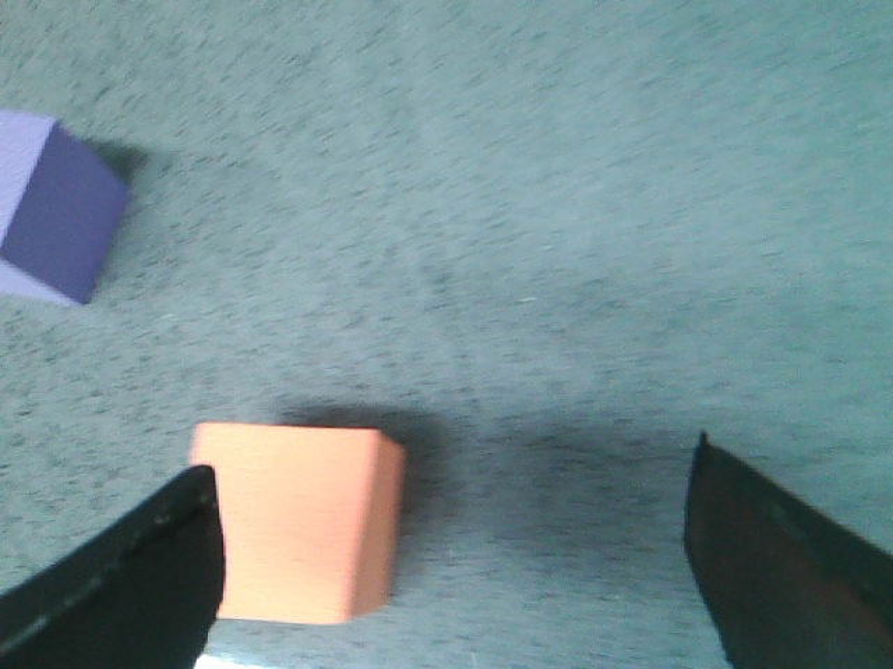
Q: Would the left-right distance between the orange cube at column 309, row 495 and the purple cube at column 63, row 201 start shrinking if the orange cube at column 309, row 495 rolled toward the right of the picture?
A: no
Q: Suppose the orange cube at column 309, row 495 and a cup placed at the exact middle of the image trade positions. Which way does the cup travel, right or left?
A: left
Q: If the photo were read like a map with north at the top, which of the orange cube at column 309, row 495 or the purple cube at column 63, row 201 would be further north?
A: the purple cube
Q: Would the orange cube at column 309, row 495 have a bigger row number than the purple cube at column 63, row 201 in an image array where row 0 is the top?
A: yes
